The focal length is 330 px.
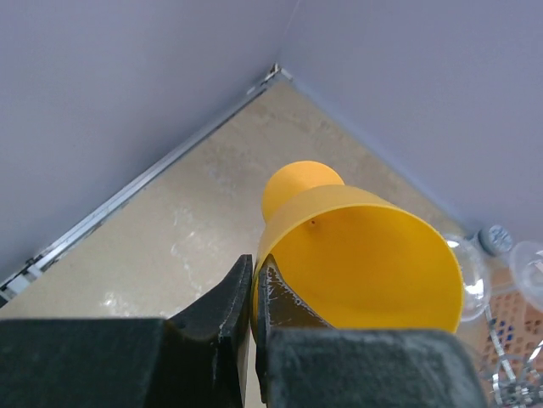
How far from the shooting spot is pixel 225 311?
0.09 meters

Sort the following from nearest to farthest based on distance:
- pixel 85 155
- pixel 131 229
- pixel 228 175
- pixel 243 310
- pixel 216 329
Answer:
pixel 216 329 < pixel 243 310 < pixel 85 155 < pixel 131 229 < pixel 228 175

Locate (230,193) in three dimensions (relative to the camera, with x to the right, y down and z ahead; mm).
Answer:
(-83, -25, 608)

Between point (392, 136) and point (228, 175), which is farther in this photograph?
point (392, 136)

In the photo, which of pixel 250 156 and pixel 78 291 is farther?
pixel 250 156

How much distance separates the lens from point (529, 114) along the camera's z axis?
22.58 inches

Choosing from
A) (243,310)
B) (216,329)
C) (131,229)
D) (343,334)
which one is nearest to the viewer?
(343,334)

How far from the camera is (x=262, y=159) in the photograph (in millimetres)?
664

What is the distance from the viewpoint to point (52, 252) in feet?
1.59

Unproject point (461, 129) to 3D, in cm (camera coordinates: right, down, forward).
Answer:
(37.3, -15.5, 65.8)

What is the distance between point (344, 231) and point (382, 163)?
2.020 feet

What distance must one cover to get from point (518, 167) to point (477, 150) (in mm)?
81

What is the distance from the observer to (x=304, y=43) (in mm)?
728

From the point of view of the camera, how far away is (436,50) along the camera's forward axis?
59.0 cm

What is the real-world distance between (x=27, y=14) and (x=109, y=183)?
311 mm

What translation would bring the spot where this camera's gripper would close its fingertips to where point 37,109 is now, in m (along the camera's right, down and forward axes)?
(-0.232, -0.123, 0.181)

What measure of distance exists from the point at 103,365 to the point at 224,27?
56.2 cm

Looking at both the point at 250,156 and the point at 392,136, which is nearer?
the point at 250,156

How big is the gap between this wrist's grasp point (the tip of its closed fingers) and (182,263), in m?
0.41

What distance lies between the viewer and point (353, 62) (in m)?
0.69

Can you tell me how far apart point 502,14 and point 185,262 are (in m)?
0.63

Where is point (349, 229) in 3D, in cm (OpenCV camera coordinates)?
(4.6, 1.4, 20.3)

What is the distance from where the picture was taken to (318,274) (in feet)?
0.66

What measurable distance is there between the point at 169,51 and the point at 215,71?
0.495 ft

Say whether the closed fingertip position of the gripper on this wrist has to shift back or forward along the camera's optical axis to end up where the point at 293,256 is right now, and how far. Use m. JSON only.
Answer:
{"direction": "forward", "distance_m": 0.055}

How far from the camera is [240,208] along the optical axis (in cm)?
60.2

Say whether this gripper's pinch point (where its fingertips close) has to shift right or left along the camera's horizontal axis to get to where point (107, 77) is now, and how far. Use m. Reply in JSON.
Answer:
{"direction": "left", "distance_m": 0.188}
